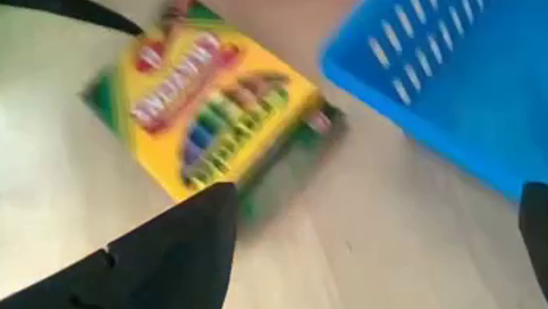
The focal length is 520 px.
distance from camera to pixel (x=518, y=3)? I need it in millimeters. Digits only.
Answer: 191
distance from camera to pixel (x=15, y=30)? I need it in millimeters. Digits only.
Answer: 304
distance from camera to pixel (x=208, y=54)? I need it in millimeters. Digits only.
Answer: 227
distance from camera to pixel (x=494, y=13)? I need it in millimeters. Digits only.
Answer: 193
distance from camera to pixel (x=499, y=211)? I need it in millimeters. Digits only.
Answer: 172
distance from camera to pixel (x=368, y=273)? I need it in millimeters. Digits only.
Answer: 183
